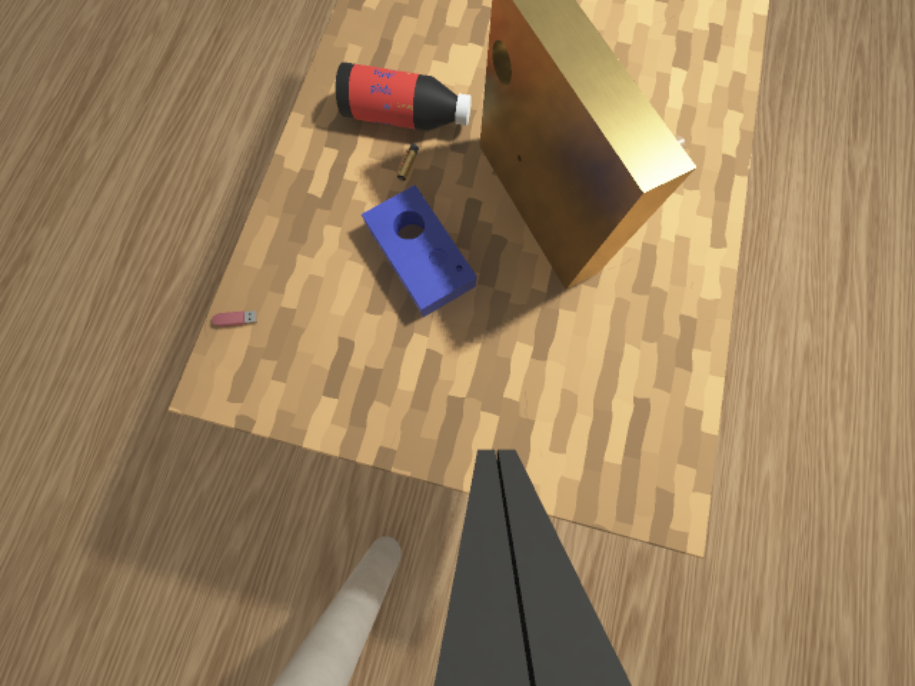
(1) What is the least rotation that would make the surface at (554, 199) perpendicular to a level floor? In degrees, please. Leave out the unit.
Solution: 0
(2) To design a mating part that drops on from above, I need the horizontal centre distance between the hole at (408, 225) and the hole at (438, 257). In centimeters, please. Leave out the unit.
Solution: 4.8
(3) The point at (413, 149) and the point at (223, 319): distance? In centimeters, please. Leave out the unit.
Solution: 28.3
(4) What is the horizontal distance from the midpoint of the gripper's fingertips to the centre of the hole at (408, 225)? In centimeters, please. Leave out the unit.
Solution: 22.6
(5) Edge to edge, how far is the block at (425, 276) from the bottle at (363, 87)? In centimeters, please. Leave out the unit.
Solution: 7.8
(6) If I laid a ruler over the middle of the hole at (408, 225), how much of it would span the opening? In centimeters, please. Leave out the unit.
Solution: 3.3
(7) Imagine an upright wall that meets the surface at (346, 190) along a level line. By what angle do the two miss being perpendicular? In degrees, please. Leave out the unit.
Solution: 0
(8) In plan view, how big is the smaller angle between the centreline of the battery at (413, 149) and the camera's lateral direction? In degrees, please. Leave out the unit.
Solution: 70
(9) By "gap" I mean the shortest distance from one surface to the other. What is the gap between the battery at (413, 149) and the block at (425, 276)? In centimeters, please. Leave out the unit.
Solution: 2.7
